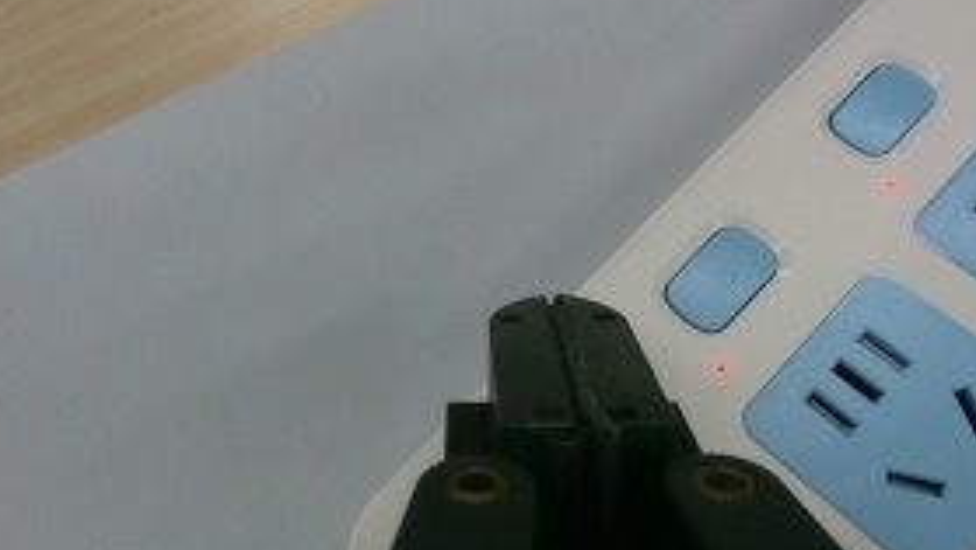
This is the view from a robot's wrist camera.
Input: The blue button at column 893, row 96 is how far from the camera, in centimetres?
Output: 12.7
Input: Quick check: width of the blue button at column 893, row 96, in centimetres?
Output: 1.1
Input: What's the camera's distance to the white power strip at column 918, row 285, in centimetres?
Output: 11.5
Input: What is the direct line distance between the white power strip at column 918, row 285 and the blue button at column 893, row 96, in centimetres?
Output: 3.5
